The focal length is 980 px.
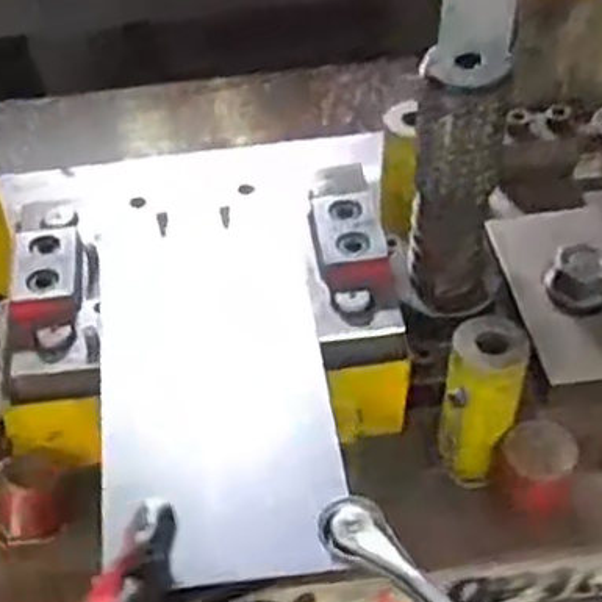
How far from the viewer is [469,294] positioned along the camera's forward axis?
61.3cm

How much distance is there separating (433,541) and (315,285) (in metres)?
0.174

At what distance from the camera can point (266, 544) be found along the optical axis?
0.455 metres

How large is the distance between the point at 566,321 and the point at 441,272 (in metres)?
0.089

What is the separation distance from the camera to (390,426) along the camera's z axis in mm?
593

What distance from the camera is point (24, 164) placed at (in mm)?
1286

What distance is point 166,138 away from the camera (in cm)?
142.4

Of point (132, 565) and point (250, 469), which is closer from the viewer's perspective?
point (132, 565)

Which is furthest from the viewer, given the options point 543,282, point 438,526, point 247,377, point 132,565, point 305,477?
point 543,282

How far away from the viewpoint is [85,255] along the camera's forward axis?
588 mm

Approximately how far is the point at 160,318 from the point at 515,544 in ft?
0.824

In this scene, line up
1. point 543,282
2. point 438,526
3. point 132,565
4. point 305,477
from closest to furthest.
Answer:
point 132,565
point 305,477
point 438,526
point 543,282

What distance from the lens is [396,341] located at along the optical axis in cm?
55.2

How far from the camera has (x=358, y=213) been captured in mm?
599

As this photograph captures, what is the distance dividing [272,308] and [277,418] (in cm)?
8.0

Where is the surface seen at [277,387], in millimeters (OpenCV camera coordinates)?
(-13, 46, 519)

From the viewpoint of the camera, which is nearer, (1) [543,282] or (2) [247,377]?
(2) [247,377]

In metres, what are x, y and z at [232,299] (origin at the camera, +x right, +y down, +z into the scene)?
(-0.041, 0.000, 0.568)

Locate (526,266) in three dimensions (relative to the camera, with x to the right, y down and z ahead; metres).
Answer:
(0.147, -0.021, 0.666)

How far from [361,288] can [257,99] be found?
0.993 meters

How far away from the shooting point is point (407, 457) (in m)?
0.595

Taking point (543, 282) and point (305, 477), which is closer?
point (305, 477)

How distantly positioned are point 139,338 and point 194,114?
982 mm
